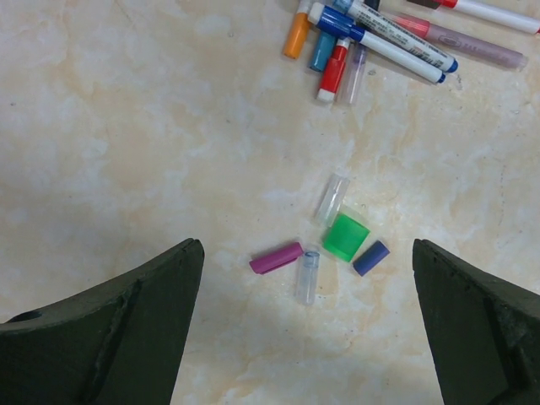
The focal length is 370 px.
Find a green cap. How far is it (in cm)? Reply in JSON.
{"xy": [346, 235], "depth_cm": 28.0}
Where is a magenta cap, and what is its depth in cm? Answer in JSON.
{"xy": [283, 256], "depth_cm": 28.5}
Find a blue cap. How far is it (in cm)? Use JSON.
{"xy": [375, 253], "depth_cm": 28.8}
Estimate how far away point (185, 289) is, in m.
0.128
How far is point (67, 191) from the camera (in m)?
0.280
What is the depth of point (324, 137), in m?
0.282
